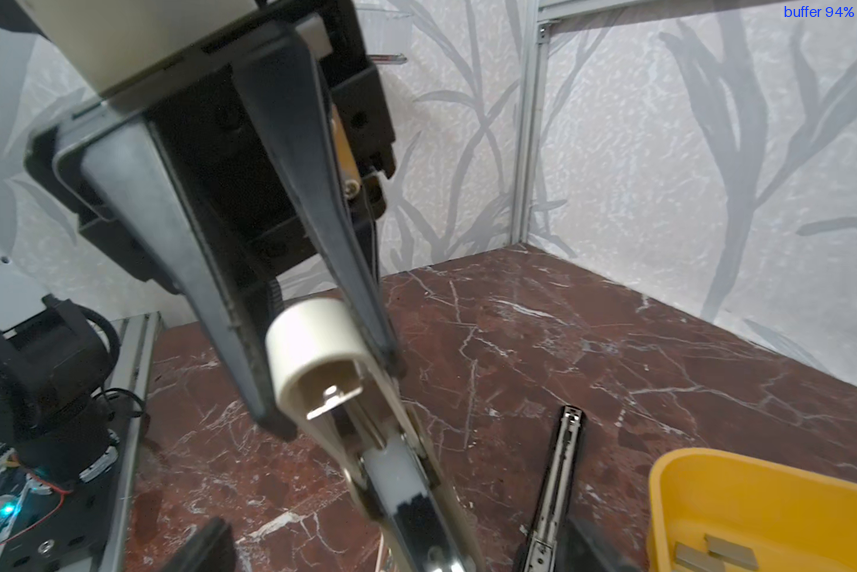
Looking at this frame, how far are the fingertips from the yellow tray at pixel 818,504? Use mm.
around 333 mm

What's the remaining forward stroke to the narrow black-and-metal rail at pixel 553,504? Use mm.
around 140 mm

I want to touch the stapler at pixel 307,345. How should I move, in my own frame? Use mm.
left: 16 mm; up: 46 mm; forward: 6 mm

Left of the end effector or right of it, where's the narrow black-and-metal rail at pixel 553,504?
right

